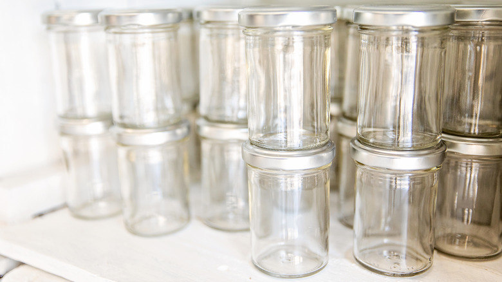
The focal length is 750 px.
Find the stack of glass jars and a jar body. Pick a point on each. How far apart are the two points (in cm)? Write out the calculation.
Stack of glass jars: at (289, 136), depth ~ 54.7 cm
Jar body: at (289, 86), depth ~ 54.4 cm
Offset across the image ~ 3.6 cm
Depth offset = 54.7 - 54.4 = 0.3 cm
Distance = sqrt(offset across the image**2 + depth offset**2) = sqrt(3.6**2 + 0.3**2) = 3.6 cm
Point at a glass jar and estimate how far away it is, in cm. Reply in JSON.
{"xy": [401, 75], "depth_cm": 52.7}
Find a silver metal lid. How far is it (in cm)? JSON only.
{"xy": [404, 15], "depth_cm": 49.4}
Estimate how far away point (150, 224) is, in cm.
64.5
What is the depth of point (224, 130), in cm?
62.1
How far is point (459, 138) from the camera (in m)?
0.550
